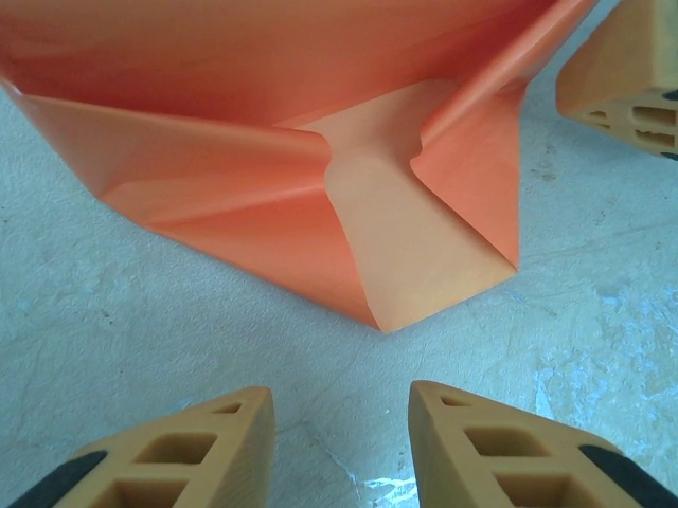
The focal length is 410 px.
Which side of the fingers is the orange paper at (x=325, y=145) on, and how far over? (in cm) Just the number. Positive means right.
Answer:
-0.4
Going 3 cm along the direction the fingers point: short of the orange paper at (x=325, y=145) still?
Answer:
Yes.
Up-down offset from the TCP line to the orange paper at (x=325, y=145), per the wrist camera? (in cm) Just the number. Use signs: + is up.
Answer:
4.6
